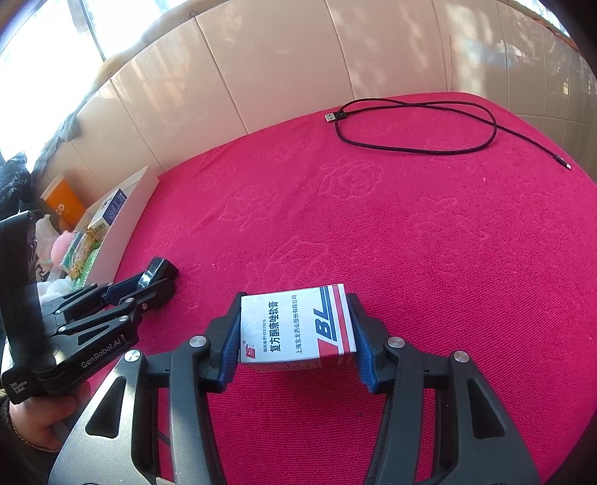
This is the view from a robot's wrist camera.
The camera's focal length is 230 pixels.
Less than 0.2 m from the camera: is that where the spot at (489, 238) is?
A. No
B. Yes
B.

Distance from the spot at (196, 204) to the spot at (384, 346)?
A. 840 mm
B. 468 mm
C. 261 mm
C.

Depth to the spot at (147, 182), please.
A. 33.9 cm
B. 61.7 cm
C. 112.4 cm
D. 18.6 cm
A.

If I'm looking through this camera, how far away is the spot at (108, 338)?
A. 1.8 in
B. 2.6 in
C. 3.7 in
C.

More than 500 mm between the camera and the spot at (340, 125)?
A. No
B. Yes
A.

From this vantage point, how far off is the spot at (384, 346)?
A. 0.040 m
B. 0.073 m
B.

